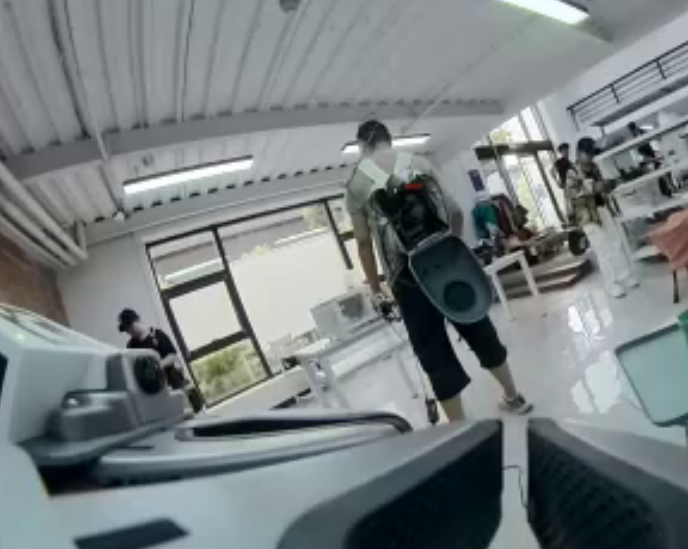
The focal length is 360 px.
Looking at the point at <533, 368> and the point at <290, 278>, what sits nearer the lens is the point at <533, 368>.
Of the point at <493, 72> and the point at <254, 352>, the more remote from the camera is the point at <254, 352>.
In this image, the depth of the point at <531, 187> is roughly 4.15 m.
In camera coordinates, the point at <242, 371> has a depth of 4.92 m.
